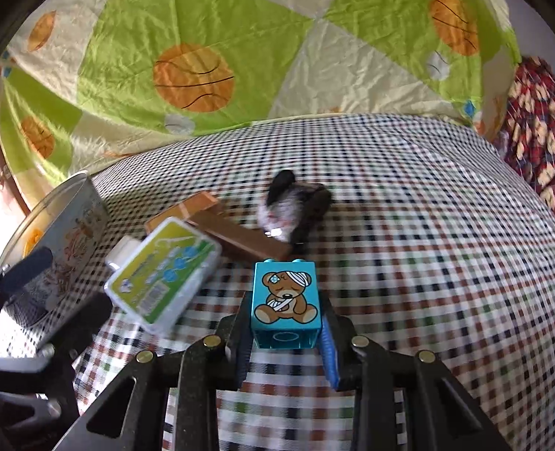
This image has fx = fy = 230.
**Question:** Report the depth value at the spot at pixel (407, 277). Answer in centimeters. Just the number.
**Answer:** 13.6

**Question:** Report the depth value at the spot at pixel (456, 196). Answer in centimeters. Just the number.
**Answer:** 19.4

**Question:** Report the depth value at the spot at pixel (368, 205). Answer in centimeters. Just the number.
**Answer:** 19.9

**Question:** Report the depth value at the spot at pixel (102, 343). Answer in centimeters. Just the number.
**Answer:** 12.0

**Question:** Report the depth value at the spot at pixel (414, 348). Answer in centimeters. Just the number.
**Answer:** 9.8

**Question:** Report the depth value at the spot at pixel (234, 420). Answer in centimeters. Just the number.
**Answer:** 8.4

